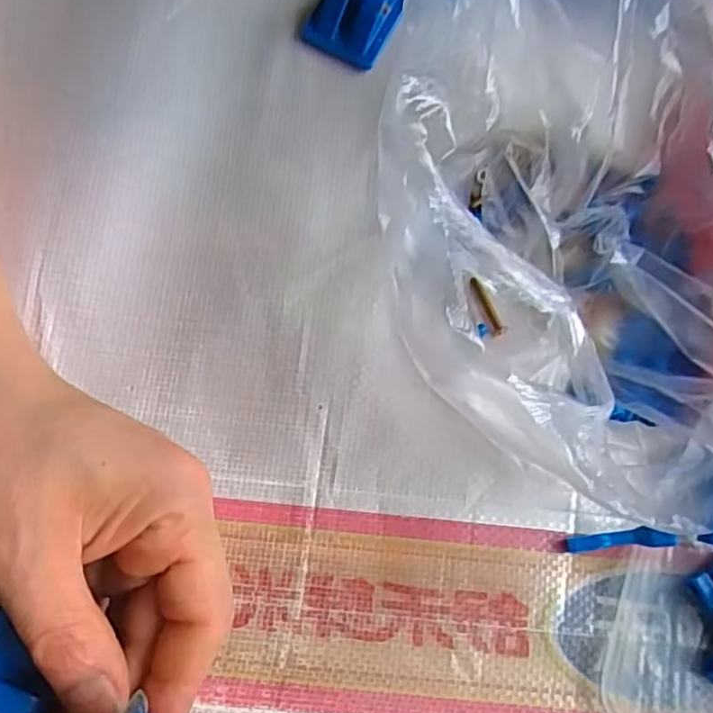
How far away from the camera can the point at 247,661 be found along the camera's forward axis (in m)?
0.237

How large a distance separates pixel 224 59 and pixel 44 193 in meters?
0.099

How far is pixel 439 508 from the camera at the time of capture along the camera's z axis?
262 mm

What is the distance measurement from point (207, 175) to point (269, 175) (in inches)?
1.04

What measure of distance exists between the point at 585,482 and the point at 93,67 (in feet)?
0.870

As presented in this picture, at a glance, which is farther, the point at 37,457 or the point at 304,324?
the point at 304,324

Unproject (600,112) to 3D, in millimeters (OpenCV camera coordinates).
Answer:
(85, -84, 257)

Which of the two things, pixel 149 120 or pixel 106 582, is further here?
pixel 149 120

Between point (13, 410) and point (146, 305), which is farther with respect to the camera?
point (146, 305)

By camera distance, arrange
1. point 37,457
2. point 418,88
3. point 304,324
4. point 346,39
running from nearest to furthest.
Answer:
1. point 37,457
2. point 418,88
3. point 304,324
4. point 346,39

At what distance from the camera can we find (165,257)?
0.282 metres

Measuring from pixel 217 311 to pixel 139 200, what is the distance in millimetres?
59

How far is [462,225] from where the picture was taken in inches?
8.71

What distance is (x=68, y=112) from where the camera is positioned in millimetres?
296

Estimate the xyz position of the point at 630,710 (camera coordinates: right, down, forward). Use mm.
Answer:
(101, 131, 245)

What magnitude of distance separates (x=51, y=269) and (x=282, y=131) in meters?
0.114

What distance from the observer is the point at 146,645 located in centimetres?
19.6

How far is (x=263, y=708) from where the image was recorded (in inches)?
9.12

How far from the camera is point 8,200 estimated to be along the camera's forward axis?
27.5 centimetres

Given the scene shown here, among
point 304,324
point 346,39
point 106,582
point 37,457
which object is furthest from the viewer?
point 346,39

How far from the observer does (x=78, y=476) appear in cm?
18.4

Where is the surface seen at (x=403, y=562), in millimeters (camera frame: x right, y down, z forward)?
(18, 78, 254)

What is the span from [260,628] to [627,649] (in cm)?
13.7
